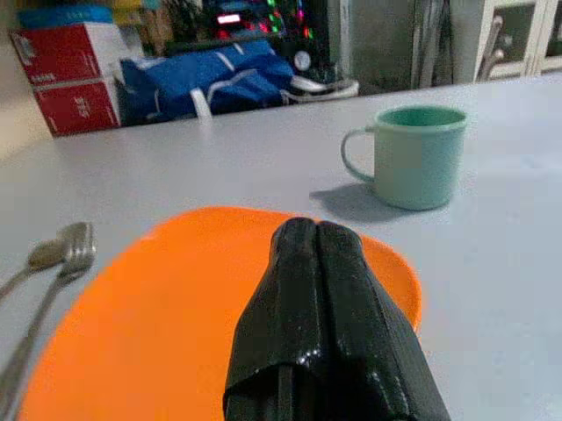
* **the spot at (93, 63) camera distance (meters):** 0.751
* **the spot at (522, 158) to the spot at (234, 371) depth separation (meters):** 0.347
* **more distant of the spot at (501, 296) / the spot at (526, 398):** spot at (501, 296)
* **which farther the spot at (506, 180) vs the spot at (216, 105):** spot at (216, 105)
